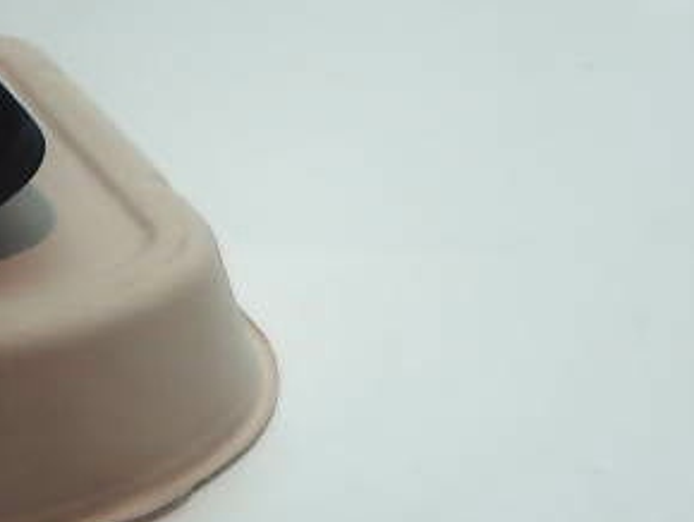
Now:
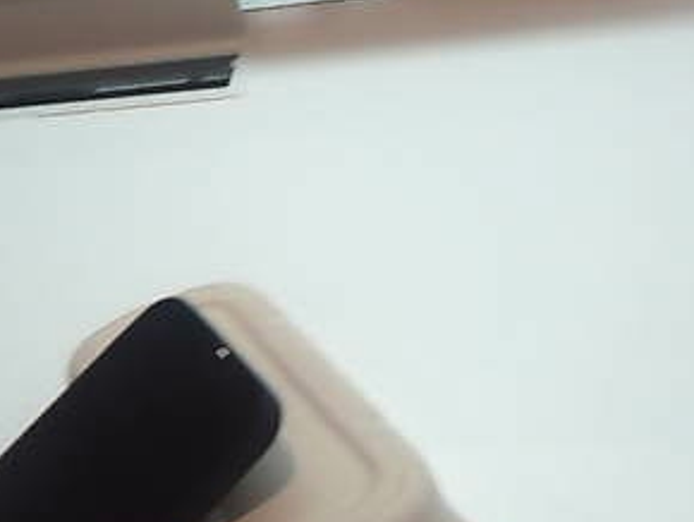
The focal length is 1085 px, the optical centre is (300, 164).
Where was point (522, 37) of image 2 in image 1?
out of view
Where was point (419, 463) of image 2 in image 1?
[203, 229]
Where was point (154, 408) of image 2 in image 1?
out of view
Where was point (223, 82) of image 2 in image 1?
out of view
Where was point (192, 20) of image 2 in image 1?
out of view
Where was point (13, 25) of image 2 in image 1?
out of view
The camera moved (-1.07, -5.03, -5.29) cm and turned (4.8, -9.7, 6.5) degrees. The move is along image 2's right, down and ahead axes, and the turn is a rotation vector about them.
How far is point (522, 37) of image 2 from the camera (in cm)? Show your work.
Match in image 1: out of view, so can't triangulate
Depth by eye ~ 71.7 cm
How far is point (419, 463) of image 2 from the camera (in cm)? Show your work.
Match in image 1: (203, 229)
Lens distortion: small
Without the rotation = (203, 229) rotated by (-4.8, 9.7, -6.5) degrees = (400, 321)
Parallax in y = 321 - 463 = -142 px
Pixels from centre = 321 - 164 = 157 px
Depth = (focal length * move down - pixels from centre * move ahead) / parallax = (1085 * (-5.03) - 157 * (-5.29)) / (-142) = (-5457.55 - (-830.53)) / (-142) = -4627.02 / (-142) = 32.6 cm
